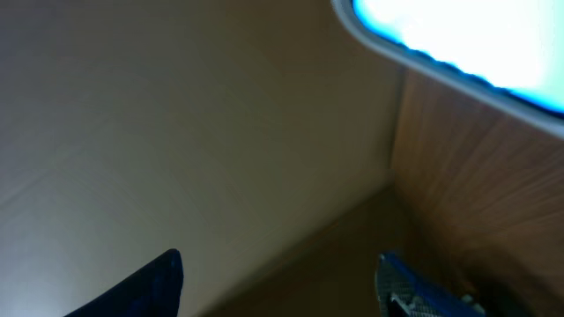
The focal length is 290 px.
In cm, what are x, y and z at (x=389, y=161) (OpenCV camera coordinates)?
(23.4, 0.8, 60.2)

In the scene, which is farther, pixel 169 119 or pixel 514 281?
pixel 514 281

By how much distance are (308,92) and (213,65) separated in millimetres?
104

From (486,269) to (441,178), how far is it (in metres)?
0.195

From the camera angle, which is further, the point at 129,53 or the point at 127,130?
the point at 127,130

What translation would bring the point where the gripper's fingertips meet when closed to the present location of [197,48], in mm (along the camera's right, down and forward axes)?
(-46, -97, 69)

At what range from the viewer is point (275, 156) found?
328 millimetres

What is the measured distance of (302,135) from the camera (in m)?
0.318

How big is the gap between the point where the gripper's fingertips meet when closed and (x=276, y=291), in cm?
83.8

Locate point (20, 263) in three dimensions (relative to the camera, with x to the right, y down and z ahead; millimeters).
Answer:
(-219, 90, 240)

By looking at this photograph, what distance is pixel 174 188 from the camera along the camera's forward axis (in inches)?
10.76

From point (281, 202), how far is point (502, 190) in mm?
282

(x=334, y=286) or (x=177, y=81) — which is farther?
(x=334, y=286)

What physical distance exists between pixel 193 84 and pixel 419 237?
75.4 centimetres

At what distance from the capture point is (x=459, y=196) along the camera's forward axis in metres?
0.374

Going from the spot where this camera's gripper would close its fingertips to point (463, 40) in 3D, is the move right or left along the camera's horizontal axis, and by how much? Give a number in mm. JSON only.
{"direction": "right", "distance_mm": 55}

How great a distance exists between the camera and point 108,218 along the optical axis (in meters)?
0.257

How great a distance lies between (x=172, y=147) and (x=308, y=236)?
0.642m

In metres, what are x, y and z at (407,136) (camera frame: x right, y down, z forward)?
(0.187, -0.032, 0.415)

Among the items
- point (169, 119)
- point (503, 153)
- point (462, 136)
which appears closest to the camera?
point (169, 119)

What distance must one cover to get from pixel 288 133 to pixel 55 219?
0.215 m

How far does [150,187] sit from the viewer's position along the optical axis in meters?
0.251

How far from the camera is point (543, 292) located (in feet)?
1.059

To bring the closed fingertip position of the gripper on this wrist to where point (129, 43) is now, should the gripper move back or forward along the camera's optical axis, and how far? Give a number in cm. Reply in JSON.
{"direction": "forward", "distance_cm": 4.6}

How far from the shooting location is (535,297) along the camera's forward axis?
350 mm

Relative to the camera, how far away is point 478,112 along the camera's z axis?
228 mm

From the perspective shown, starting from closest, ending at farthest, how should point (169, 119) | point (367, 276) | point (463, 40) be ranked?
point (463, 40), point (169, 119), point (367, 276)
